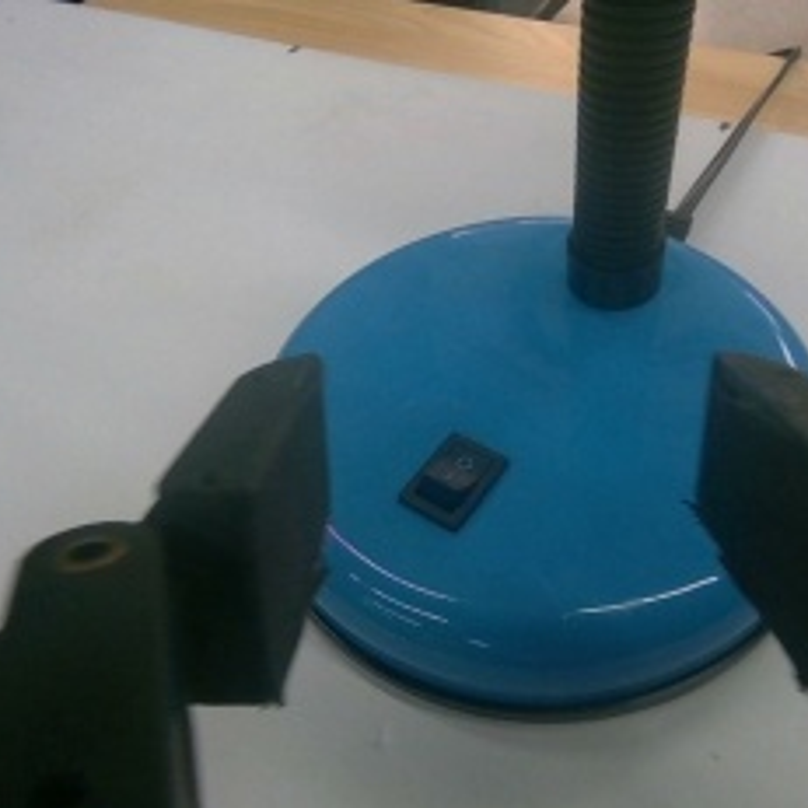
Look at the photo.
Give me the width of the black rocker switch, please. (Unit: mm) Answer: 15
Looking at this photo, what's the depth of the black rocker switch in mm? Answer: 162
